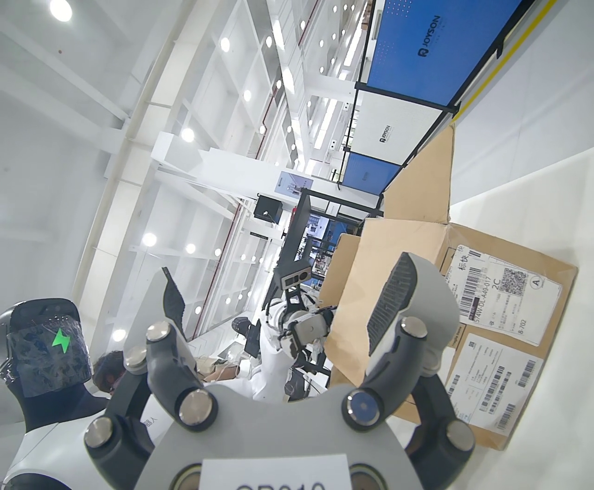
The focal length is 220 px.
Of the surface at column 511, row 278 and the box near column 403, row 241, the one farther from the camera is the box near column 403, row 241.
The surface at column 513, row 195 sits 37.0 centimeters from the camera.
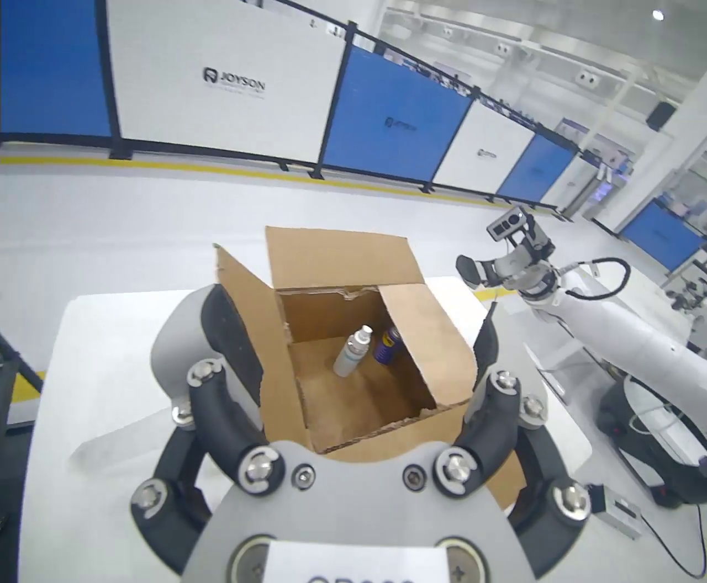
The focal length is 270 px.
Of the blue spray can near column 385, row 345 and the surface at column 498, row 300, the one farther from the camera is the surface at column 498, row 300.
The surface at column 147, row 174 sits 168.7 centimeters from the camera.
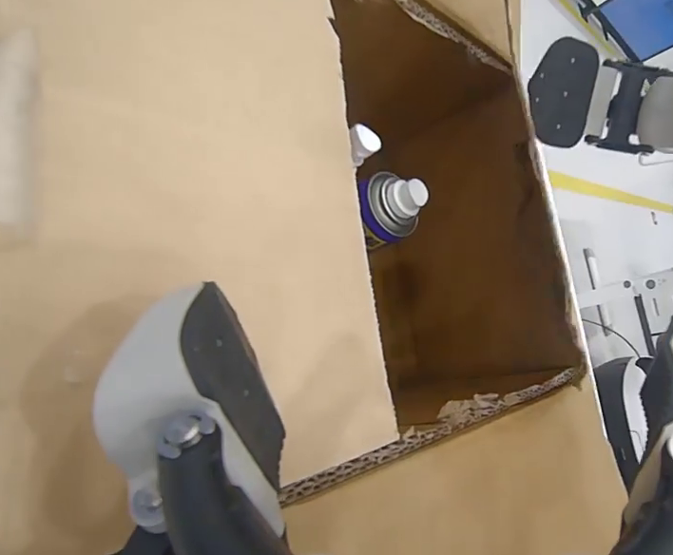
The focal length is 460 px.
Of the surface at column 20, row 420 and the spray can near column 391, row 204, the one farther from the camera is the spray can near column 391, row 204.
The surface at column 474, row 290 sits 36.8 centimeters from the camera.
